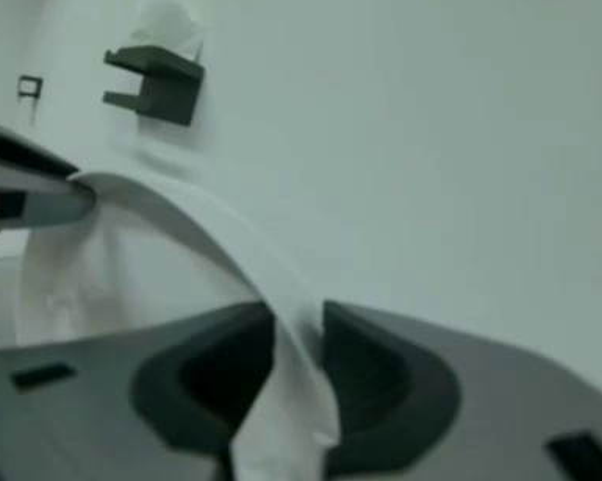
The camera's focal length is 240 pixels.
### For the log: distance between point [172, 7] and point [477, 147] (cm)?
47 centimeters.

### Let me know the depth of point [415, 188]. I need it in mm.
245 millimeters.

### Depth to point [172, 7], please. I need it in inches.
9 inches.

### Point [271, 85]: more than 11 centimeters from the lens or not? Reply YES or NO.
YES.

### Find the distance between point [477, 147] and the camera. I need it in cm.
21 centimeters.

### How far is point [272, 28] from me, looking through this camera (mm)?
236 millimeters.

